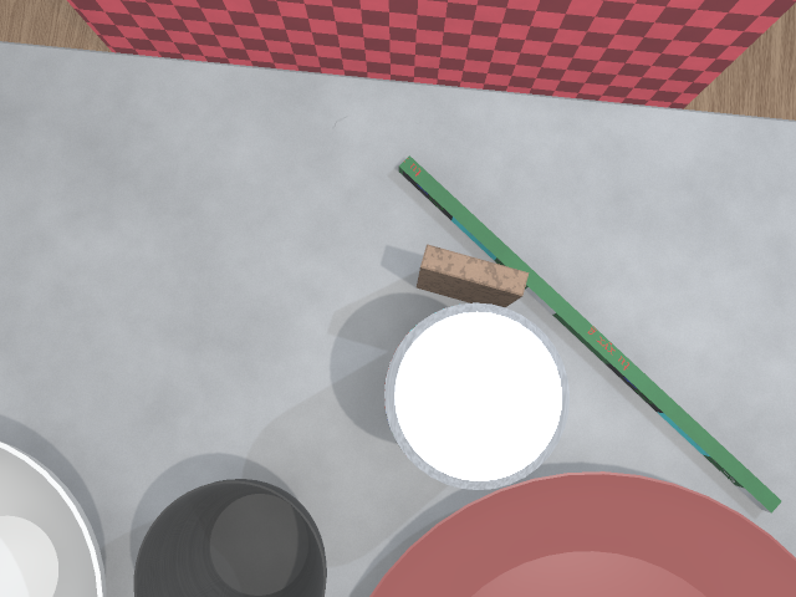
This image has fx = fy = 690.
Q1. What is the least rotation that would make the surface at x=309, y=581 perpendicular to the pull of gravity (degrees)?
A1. 73

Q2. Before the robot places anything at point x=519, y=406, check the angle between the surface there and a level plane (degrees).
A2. 0

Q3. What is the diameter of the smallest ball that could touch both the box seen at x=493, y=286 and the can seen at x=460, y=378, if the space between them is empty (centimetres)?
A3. 1.2

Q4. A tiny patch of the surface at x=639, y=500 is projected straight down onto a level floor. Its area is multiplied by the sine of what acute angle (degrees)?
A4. 65

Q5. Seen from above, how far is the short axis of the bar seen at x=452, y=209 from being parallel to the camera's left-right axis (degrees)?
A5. 46

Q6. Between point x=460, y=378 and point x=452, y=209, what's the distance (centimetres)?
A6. 13.6

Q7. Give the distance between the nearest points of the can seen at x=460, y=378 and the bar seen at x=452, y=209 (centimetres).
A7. 3.1

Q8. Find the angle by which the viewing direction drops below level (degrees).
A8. 83

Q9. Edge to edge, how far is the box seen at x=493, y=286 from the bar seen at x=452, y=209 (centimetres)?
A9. 0.9

